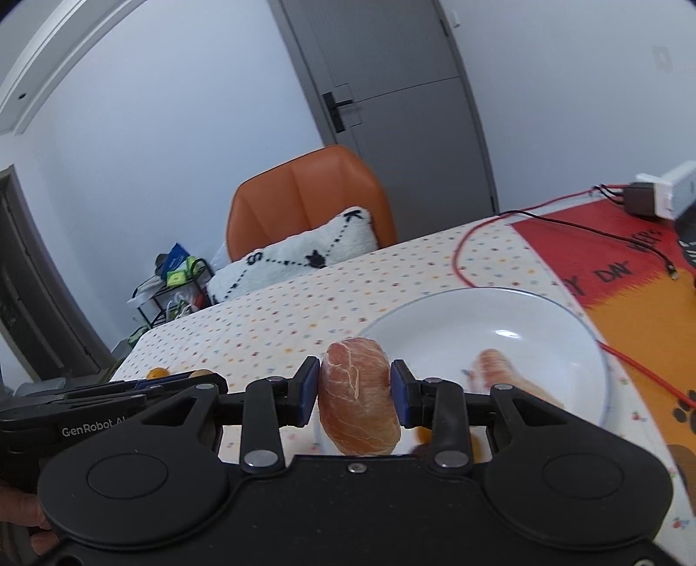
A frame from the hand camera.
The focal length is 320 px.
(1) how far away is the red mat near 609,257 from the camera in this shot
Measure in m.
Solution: The depth at the red mat near 609,257 is 0.30 meters.
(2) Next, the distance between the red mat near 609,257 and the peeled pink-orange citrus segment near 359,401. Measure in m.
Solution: The vector from the red mat near 609,257 to the peeled pink-orange citrus segment near 359,401 has a length of 0.36 meters.
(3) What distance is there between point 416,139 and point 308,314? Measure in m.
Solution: Measured in 3D, the distance from point 416,139 to point 308,314 is 1.56 meters.
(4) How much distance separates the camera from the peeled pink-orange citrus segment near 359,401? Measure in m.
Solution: The range from the camera to the peeled pink-orange citrus segment near 359,401 is 0.12 meters.
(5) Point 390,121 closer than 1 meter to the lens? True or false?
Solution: False
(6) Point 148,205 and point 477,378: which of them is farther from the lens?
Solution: Between point 148,205 and point 477,378, the more distant from the lens is point 148,205.
